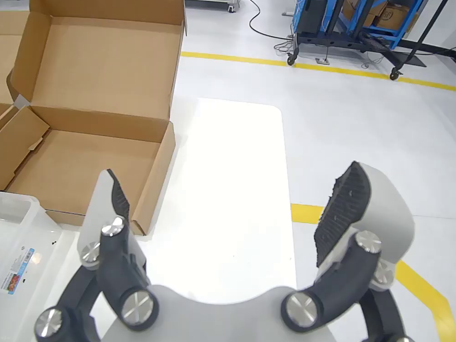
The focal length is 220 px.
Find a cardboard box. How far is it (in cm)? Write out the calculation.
Pixel: (97, 112)
Edge pixels: (11, 74), (171, 124)
Span in the image = √((171 − 11)² + (124 − 74)²) = 168 px
Physical span ≈ 32.8 cm
Distance = focal length × physical span ÷ span in the image = 220 × 32.8 ÷ 168 = 43.0 cm
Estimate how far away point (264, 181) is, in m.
0.44
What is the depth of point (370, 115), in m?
1.56
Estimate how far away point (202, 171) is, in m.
0.45
